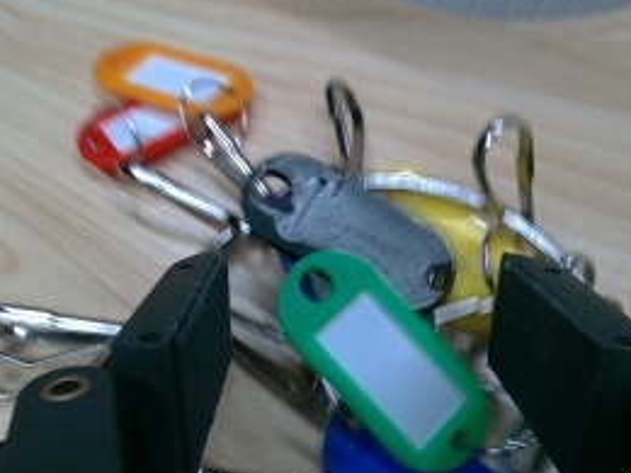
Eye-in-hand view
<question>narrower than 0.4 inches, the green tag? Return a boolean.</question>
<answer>false</answer>
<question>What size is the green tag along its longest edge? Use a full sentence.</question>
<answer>At its longest, the green tag measures roughly 1.8 inches.</answer>
